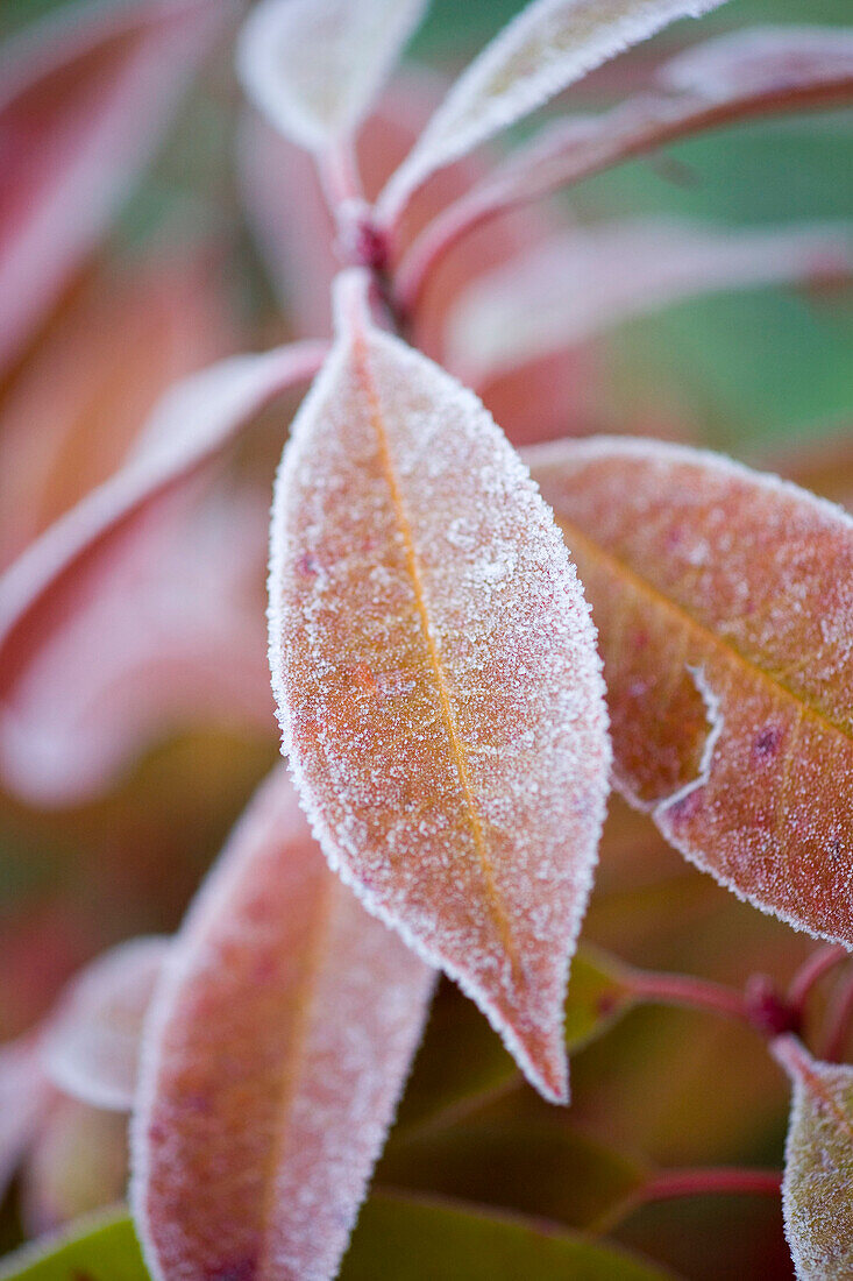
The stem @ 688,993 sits 15.4 centimetres from the camera.
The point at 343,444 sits 13.3 centimetres from the camera.
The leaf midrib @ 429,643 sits 12.1 centimetres from the camera.
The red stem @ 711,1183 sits 15.4 centimetres from the camera.
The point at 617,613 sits 13.7 centimetres from the camera.
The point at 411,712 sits 11.9 centimetres from the camera.
